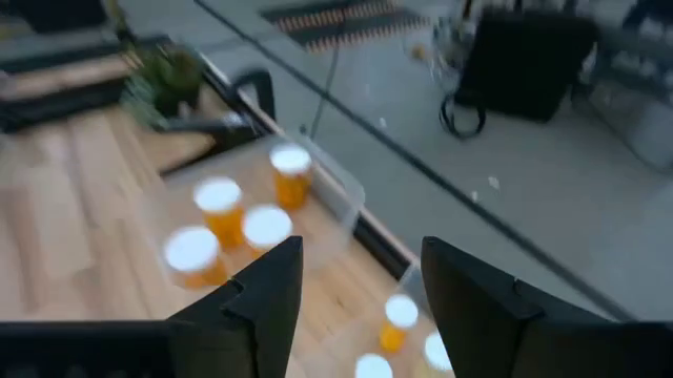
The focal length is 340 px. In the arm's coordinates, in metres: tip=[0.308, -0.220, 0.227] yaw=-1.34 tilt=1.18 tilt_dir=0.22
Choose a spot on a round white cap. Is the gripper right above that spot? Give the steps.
Round white cap: at (192, 247)
Spot straight below the gripper: below the picture
Gap right in the picture ≈ -0.132 m
Gap up in the picture ≈ 0.119 m
Picture right, in the arm's axes = (cos(yaw), sin(yaw)) = (cos(-1.34), sin(-1.34)) = (0.229, -0.973)
Picture up, in the arm's axes = (-sin(yaw), cos(yaw)) = (0.973, 0.229)
Move = gap right * picture right + gap up * picture up = -0.132 * (0.229, -0.973) + 0.119 * (0.973, 0.229) = (0.086, 0.156) m
Goal = tip + move = (0.308, -0.220) + (0.086, 0.156) = (0.394, -0.064) m
Length of the move = sqrt(0.086^2 + 0.156^2) = 0.178 m
Lined up (within 0.02 m)? 0.178 >= 0.02, so no
